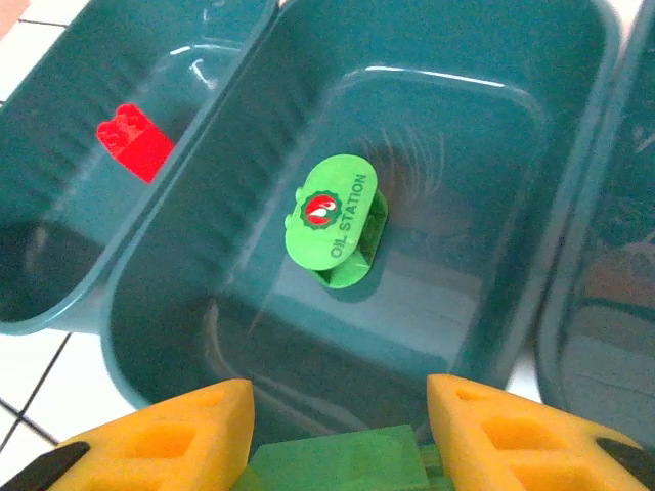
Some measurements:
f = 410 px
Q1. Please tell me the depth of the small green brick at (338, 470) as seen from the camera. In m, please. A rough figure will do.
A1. 0.08

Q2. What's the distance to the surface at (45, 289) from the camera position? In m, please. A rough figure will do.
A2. 0.27

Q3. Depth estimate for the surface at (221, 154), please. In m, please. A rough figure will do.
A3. 0.21

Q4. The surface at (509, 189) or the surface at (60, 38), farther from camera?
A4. surface at (60, 38)

